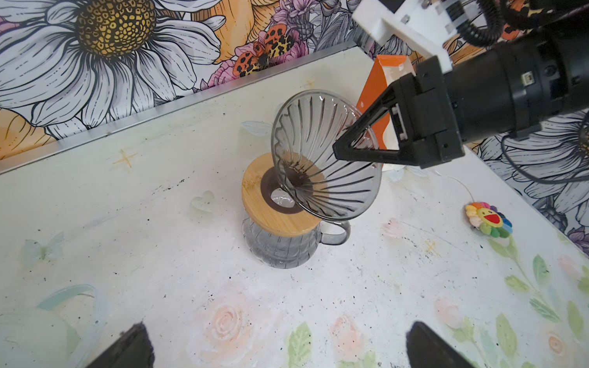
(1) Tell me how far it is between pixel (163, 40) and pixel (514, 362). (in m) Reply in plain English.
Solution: The distance separating pixel (163, 40) and pixel (514, 362) is roughly 0.660 meters.
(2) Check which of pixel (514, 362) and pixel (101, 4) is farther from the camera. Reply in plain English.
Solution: Of pixel (514, 362) and pixel (101, 4), the camera is farther from pixel (514, 362).
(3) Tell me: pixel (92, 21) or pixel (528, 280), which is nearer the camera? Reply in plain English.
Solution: In the comparison between pixel (92, 21) and pixel (528, 280), the closer to the camera is pixel (92, 21).
